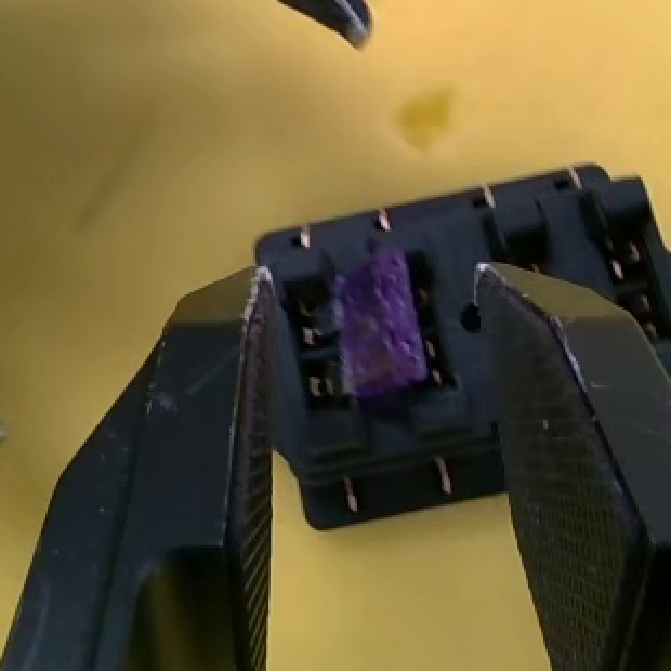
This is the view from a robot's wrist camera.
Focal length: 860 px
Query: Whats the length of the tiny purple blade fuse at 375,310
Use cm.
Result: 2.1 centimeters
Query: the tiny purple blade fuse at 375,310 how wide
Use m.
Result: 0.013 meters
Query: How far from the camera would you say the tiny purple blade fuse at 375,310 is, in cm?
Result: 13.9 centimeters
